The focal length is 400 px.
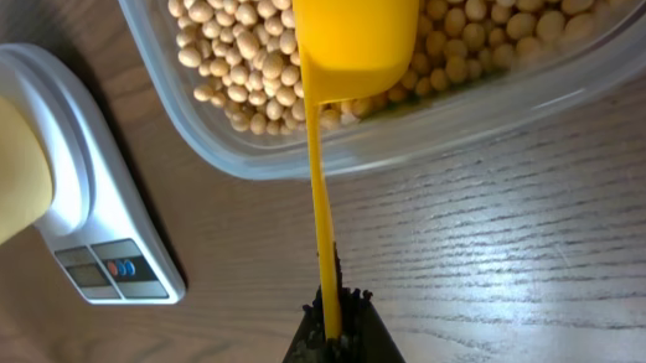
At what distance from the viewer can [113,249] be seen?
0.313m

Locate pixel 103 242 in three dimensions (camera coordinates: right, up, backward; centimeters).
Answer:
(-17.2, -4.8, -31.6)

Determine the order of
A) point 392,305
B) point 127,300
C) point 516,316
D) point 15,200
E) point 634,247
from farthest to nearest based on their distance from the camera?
point 127,300
point 15,200
point 392,305
point 516,316
point 634,247

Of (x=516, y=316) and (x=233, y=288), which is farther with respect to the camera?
(x=233, y=288)

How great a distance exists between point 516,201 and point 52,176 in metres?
0.297

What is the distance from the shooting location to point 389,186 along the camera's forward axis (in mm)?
197

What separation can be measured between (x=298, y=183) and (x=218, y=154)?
0.284ft

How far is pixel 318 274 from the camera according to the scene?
0.240m

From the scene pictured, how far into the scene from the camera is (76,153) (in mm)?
272

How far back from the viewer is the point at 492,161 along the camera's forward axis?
16.9 cm

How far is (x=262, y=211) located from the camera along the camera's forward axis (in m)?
0.246

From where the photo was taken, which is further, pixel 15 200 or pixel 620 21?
pixel 15 200

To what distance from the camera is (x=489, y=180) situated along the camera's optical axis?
6.75 inches

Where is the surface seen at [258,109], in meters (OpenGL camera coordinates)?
(-0.024, 0.027, -0.151)

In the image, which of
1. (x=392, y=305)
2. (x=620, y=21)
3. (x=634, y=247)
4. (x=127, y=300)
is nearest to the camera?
(x=620, y=21)

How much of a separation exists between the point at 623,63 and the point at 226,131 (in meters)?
0.116

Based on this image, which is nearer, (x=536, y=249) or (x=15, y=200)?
(x=536, y=249)

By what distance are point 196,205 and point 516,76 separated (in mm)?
228

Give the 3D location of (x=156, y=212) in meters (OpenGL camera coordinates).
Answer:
(-0.125, -0.023, -0.303)

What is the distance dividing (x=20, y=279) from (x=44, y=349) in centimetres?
12.4

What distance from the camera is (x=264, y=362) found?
11.74 inches

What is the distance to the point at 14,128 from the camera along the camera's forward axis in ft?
0.866
